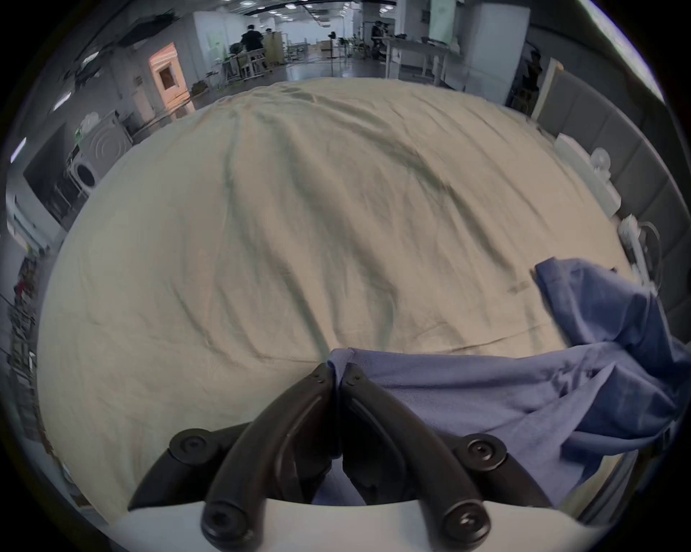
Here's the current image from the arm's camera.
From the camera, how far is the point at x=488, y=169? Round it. About 22 cm
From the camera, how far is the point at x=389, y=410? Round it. About 6 cm
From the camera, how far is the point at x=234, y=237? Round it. About 15 cm
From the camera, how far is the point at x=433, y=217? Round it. About 17 cm
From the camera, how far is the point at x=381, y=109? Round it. About 29 cm
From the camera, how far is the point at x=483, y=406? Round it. About 13 cm
